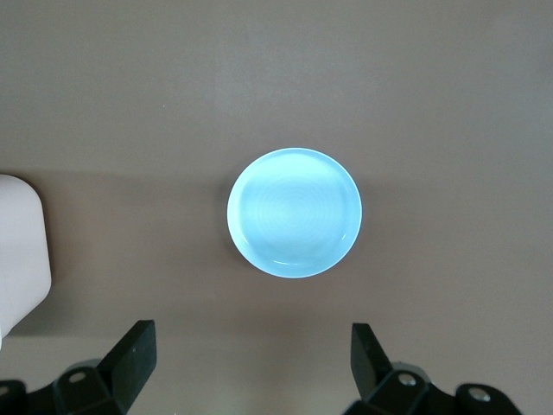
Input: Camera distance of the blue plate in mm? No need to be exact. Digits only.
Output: 473
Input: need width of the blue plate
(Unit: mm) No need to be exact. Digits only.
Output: 184
